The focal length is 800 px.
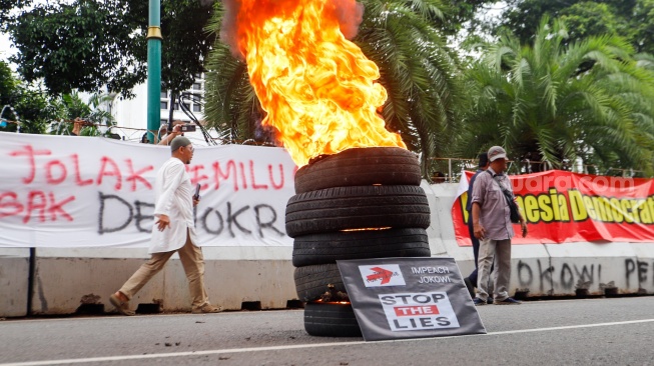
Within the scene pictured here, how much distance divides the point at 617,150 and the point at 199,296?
52.0 feet

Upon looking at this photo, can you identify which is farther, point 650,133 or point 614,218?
point 650,133

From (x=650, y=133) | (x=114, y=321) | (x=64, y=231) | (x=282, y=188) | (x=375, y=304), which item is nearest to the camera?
(x=375, y=304)

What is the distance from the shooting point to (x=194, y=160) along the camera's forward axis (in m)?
10.4

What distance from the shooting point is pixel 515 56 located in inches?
913

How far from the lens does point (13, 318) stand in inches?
333

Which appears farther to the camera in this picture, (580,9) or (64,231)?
(580,9)

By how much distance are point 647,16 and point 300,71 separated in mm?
32575

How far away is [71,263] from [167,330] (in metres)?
2.89

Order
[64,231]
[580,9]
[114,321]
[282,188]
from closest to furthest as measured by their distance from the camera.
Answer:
[114,321] → [64,231] → [282,188] → [580,9]

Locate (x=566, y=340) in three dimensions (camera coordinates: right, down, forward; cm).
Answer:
(166, 110, 557)

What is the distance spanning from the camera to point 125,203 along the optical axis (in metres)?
9.65

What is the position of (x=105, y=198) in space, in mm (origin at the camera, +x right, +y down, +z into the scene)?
(-2632, 185, 9531)

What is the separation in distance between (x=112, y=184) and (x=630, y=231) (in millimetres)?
9188

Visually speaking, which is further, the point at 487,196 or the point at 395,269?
the point at 487,196

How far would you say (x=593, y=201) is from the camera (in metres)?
13.7

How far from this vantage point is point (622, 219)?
556 inches

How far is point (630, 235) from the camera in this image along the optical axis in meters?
14.1

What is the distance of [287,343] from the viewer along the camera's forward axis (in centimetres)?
545

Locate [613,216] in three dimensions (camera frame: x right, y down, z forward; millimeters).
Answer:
(5006, 586, 14008)

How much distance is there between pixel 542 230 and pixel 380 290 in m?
8.13

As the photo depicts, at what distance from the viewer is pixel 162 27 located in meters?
21.1

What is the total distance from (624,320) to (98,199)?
593 centimetres
